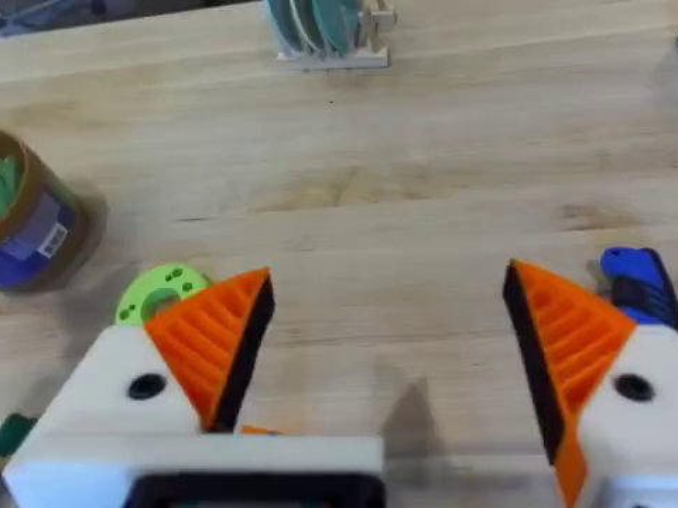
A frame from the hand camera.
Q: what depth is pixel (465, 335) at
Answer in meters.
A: Pixel (465, 335) sits about 0.42 meters away.
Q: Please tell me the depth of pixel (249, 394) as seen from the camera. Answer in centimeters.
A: About 44 centimeters.
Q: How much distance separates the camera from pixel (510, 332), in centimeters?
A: Somewhere near 42 centimeters.
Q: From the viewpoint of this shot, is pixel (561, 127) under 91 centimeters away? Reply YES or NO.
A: YES
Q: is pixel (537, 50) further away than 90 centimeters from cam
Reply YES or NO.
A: NO
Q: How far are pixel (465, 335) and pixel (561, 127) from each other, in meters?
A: approx 0.23 meters
